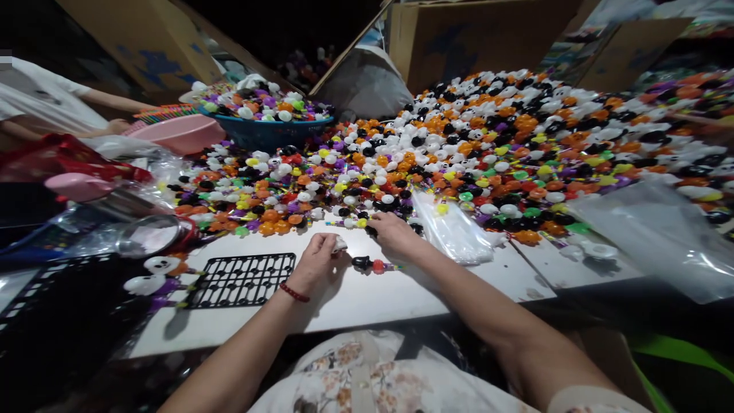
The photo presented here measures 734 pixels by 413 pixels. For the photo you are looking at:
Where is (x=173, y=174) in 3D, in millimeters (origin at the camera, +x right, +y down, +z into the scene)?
(-626, -147, 605)

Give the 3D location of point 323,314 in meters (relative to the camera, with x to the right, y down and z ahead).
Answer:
(-0.070, 0.265, 0.339)

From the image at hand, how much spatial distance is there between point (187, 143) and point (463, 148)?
102.6cm

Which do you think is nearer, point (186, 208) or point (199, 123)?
point (186, 208)

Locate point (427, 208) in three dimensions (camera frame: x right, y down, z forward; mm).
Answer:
(176, 3, 487)

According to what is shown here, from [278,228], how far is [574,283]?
0.652m

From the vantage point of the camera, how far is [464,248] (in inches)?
15.53

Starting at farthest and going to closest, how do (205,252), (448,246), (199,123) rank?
(199,123)
(205,252)
(448,246)

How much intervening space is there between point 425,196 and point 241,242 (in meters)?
0.524

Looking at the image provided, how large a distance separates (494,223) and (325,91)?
82.6cm

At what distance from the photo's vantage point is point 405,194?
491 mm

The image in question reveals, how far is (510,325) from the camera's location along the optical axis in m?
0.228

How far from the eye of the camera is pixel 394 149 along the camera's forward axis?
1.827 ft

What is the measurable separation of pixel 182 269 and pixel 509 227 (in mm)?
713

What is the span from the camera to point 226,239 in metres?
0.474

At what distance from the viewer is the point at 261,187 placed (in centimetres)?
46.3

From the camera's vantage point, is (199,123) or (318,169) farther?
(199,123)

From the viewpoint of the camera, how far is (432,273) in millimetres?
308

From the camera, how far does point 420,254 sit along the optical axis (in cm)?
31.7

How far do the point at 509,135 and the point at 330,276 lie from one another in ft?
2.297

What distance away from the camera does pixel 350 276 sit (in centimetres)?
38.7

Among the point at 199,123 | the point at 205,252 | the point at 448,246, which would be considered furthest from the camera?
the point at 199,123
